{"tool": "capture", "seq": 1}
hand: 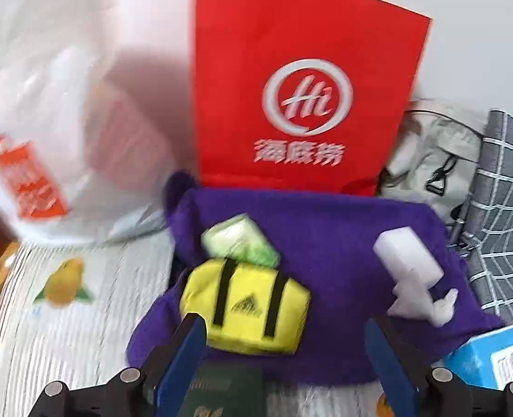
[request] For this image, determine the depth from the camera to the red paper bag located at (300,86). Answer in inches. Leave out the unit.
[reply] 10.0
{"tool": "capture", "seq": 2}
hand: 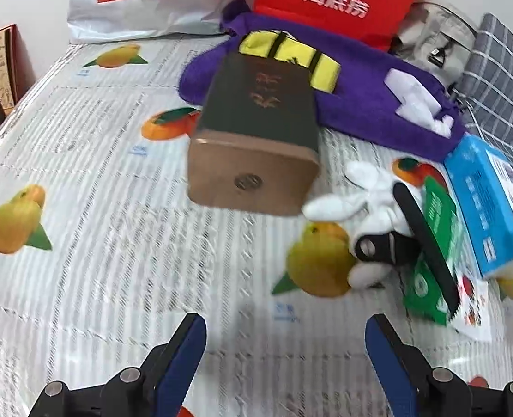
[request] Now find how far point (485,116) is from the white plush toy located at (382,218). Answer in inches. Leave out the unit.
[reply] 15.7
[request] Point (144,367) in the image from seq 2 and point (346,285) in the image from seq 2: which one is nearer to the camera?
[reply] point (144,367) in the image from seq 2
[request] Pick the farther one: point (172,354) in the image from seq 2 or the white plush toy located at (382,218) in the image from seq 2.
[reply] white plush toy located at (382,218) in the image from seq 2
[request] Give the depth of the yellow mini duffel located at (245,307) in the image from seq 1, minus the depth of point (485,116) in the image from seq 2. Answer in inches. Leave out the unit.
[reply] -5.1
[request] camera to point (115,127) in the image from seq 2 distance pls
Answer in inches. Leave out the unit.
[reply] 9.2
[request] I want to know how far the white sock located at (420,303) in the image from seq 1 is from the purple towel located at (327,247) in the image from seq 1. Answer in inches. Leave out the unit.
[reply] 4.9
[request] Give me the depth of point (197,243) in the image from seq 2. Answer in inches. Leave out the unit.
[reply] 7.3
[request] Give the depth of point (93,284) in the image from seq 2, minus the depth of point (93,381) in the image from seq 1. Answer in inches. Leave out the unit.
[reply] -1.7
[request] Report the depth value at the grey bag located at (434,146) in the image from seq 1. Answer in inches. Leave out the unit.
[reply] 12.6
